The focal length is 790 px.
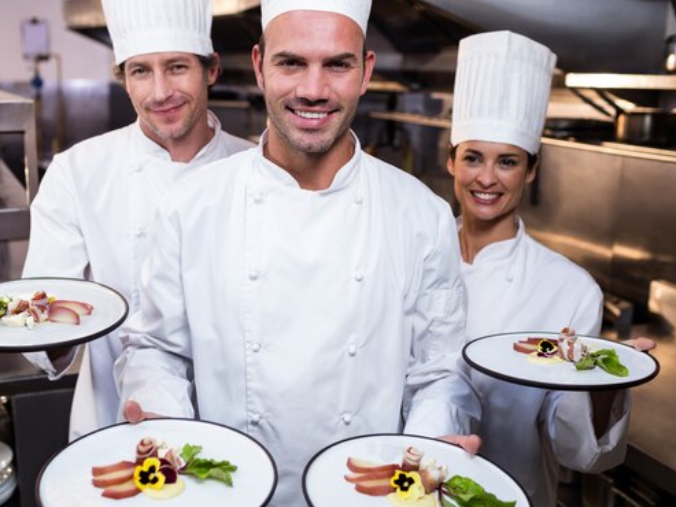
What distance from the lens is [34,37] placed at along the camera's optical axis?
9.98 metres

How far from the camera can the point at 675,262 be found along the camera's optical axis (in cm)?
269

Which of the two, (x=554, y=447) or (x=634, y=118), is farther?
(x=634, y=118)

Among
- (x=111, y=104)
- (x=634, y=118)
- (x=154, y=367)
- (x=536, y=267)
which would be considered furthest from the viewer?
(x=111, y=104)

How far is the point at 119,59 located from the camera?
2.00 meters

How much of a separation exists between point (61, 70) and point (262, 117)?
17.5 ft

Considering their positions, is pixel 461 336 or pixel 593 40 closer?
pixel 461 336

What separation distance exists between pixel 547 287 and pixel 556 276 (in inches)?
1.3

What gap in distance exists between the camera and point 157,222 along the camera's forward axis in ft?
5.30

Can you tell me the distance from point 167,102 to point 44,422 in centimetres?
108

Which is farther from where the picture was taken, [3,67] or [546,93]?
[3,67]

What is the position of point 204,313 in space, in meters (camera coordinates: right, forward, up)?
(-0.26, 1.55, -0.12)

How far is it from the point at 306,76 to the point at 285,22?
0.13 metres

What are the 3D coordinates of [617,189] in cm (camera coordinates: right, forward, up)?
(102, 290, 23)

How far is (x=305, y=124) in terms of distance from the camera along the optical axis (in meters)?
1.42

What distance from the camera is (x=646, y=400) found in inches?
84.0

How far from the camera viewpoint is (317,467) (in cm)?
119

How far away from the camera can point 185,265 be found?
156 centimetres

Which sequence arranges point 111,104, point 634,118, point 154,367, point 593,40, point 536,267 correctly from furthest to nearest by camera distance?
point 111,104, point 593,40, point 634,118, point 536,267, point 154,367

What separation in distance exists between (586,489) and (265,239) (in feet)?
4.35

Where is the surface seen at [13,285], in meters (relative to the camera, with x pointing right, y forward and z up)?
(-0.72, 1.74, -0.07)

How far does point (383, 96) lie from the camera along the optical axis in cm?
511

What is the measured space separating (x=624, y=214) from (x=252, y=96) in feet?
12.3
